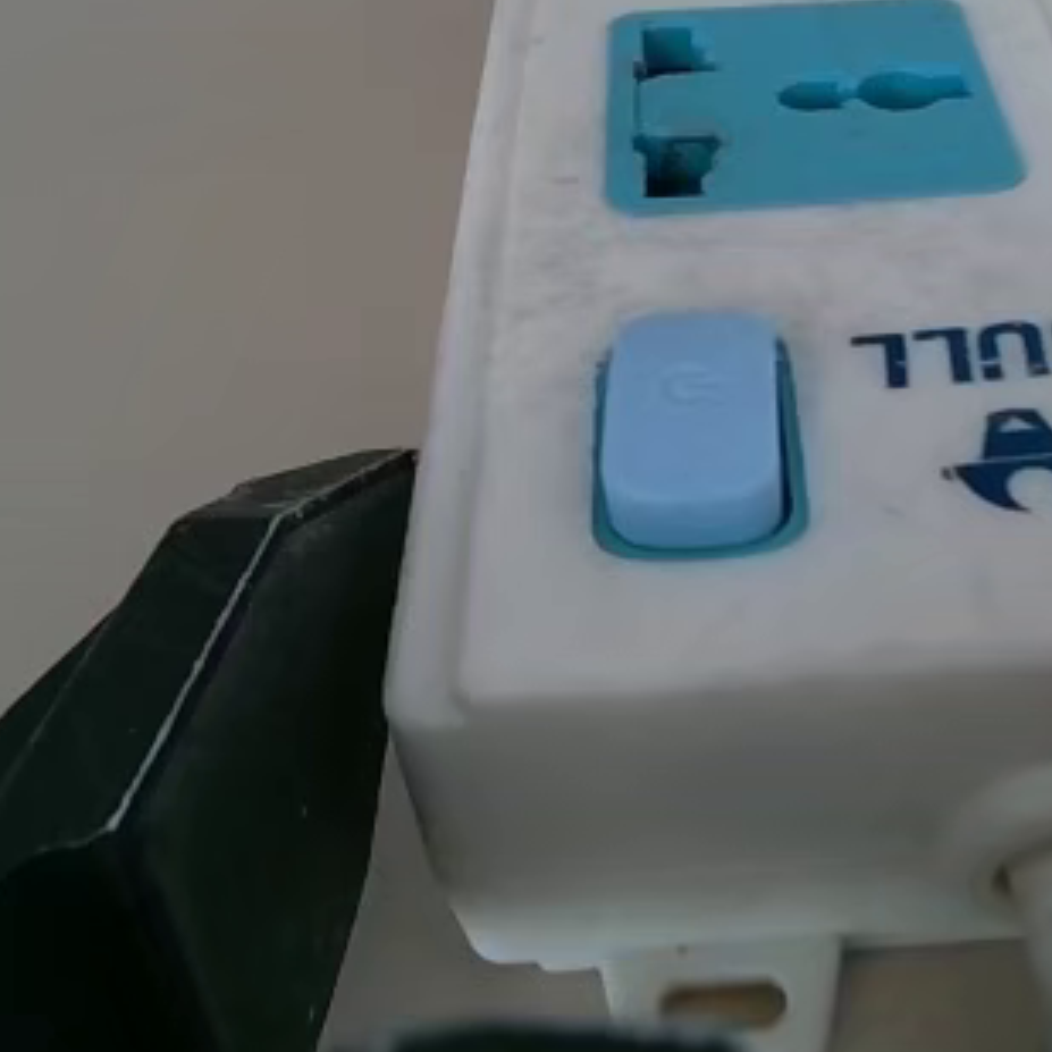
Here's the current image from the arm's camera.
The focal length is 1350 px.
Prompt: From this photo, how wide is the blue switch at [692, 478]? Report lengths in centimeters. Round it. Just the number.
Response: 1

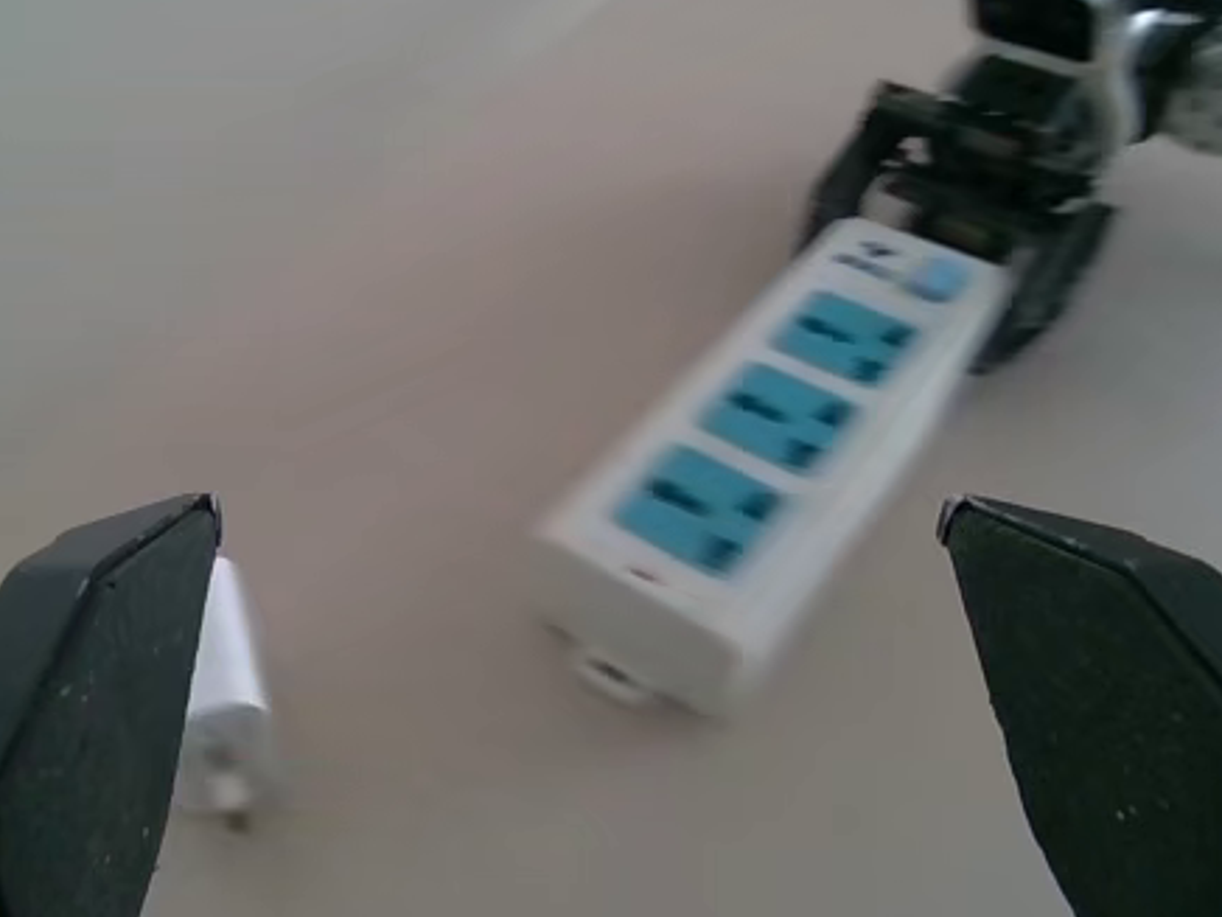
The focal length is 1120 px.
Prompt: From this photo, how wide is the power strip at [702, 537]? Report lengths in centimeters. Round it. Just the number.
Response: 6

